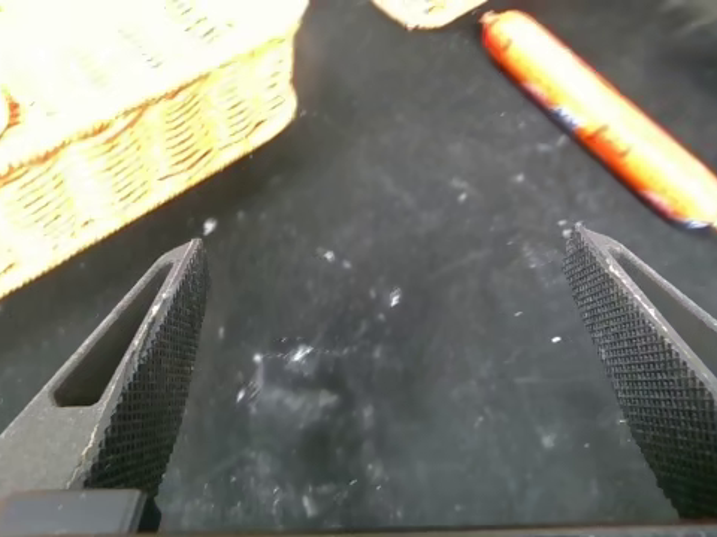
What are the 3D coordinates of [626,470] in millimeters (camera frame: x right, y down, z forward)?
(110, 83, 200)

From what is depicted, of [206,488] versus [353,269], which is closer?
[206,488]

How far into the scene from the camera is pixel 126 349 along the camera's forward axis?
0.088 metres

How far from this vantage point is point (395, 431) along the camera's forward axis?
0.193 meters

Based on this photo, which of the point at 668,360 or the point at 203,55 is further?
the point at 203,55

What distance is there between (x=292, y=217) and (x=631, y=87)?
0.776 feet

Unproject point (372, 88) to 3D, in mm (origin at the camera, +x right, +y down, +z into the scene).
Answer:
(8, -102, 272)

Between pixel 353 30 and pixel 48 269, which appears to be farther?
pixel 353 30

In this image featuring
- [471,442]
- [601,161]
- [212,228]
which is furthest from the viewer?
[601,161]

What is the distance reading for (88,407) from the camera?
0.074 m

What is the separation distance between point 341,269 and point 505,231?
8.7 cm

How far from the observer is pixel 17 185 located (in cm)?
16.0

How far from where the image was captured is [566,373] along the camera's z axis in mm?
215

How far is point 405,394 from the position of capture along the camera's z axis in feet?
0.657

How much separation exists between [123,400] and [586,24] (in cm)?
36.7

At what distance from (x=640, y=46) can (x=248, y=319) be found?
0.315 meters

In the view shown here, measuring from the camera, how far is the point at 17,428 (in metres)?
0.071

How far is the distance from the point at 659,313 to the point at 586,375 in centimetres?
13.9

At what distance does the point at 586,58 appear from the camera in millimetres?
312

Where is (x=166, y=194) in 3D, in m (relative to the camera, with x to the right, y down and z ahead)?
(-0.088, -0.034, 0.220)

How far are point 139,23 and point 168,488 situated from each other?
238 millimetres

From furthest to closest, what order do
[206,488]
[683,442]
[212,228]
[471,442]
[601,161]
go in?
1. [601,161]
2. [212,228]
3. [471,442]
4. [206,488]
5. [683,442]

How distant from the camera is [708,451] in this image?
7.5 centimetres
